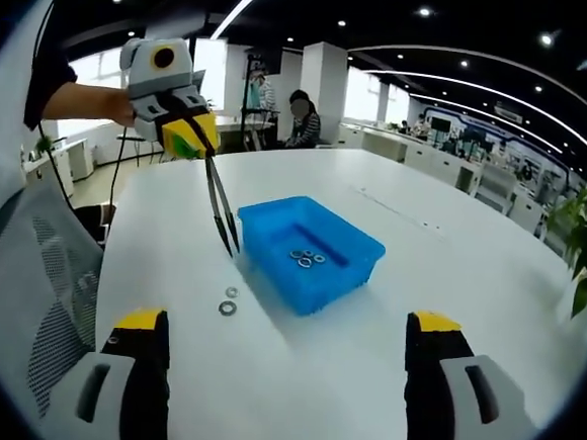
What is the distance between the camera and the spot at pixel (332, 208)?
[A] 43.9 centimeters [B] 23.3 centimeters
A

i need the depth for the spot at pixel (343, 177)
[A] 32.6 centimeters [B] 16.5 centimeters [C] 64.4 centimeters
C

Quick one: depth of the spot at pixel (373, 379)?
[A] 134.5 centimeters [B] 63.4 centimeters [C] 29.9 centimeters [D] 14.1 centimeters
D

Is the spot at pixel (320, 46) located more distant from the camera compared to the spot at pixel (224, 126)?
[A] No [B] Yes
B

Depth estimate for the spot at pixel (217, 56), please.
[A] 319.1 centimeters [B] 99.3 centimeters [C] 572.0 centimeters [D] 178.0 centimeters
A

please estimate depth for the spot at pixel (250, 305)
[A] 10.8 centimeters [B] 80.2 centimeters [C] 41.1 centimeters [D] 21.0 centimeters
D

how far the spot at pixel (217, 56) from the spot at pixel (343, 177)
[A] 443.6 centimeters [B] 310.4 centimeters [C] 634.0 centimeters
A

